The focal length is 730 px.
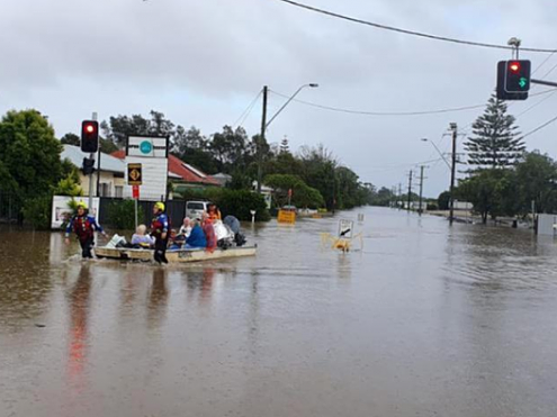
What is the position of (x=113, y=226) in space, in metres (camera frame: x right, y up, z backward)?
(-7.20, -0.78, -31.62)

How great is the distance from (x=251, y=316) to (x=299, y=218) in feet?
179

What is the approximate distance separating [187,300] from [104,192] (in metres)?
32.9

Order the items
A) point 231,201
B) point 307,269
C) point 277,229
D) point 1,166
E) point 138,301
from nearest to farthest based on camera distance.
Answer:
point 138,301 < point 307,269 < point 1,166 < point 277,229 < point 231,201

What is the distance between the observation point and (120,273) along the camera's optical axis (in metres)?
14.5

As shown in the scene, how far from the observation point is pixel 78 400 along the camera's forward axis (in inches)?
233

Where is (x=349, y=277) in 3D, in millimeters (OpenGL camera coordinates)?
(1530, -1489, -15997)

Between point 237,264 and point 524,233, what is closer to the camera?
point 237,264

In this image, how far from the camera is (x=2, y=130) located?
32240mm

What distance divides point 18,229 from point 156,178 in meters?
6.80

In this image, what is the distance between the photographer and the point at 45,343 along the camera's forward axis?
315 inches

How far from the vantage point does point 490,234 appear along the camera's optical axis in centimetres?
4542

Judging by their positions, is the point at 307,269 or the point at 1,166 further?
the point at 1,166

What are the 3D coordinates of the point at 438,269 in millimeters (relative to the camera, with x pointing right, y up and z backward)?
(4052, -1546, -18853)

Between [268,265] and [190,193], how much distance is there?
1172 inches

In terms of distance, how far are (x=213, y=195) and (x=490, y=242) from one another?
1981 centimetres

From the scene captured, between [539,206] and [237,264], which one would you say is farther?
[539,206]

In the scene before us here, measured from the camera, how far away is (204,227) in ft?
59.2

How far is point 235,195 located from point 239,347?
40892 mm

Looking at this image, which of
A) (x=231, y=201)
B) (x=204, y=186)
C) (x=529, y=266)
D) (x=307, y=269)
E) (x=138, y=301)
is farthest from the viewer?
(x=204, y=186)

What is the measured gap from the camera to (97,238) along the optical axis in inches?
962

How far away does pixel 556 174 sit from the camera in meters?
68.6

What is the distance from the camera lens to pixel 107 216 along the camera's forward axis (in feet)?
105
